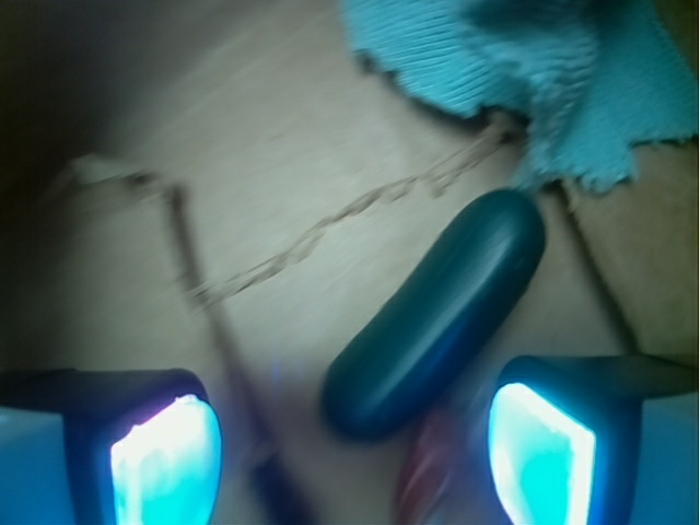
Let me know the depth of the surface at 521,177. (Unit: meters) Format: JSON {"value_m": 0.089}
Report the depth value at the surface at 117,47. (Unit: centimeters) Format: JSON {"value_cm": 11.2}
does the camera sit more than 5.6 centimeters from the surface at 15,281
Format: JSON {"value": true}
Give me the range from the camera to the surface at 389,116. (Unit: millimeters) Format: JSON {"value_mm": 107}
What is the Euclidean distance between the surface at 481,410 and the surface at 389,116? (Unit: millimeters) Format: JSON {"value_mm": 88}
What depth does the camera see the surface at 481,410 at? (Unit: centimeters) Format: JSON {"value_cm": 9.5}
